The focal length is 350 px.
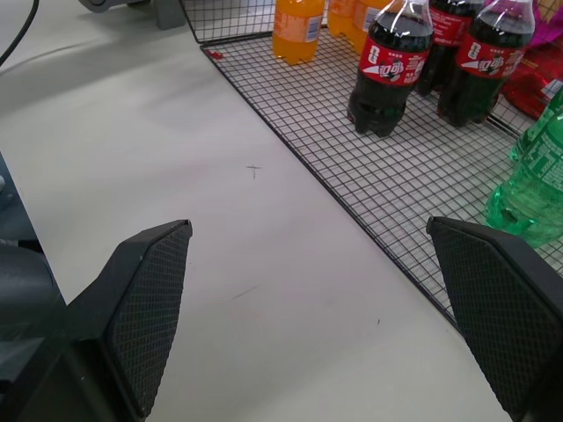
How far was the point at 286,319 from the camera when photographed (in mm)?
240

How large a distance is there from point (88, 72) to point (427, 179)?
402mm

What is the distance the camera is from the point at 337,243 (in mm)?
287

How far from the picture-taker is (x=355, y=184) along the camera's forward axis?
334 millimetres

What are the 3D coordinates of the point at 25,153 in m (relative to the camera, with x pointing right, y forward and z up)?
(-0.231, 0.313, 0.051)

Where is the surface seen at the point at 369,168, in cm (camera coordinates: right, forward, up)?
(9.2, 35.1, 4.2)

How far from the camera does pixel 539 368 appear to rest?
6.1 centimetres

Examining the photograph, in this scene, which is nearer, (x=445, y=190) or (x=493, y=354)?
(x=493, y=354)

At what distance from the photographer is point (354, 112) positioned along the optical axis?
37.2cm

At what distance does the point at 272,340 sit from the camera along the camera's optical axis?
0.752ft

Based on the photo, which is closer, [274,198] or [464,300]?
[464,300]

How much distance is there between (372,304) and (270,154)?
17.5 cm

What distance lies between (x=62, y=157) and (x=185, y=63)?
204 mm

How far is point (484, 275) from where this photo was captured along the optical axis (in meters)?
0.075

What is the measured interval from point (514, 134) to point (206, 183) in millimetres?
369

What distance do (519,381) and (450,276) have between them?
2.9 cm

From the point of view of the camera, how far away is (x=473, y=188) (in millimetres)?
349

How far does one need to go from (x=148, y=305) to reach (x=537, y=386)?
74 mm

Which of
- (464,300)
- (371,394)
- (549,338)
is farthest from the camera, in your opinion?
(371,394)

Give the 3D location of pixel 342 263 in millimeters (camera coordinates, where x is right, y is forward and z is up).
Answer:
(51, 276, -43)

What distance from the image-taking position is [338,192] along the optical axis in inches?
12.77

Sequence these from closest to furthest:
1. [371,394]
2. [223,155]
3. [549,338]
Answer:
[549,338] < [371,394] < [223,155]

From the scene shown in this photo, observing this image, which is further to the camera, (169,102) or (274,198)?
(169,102)
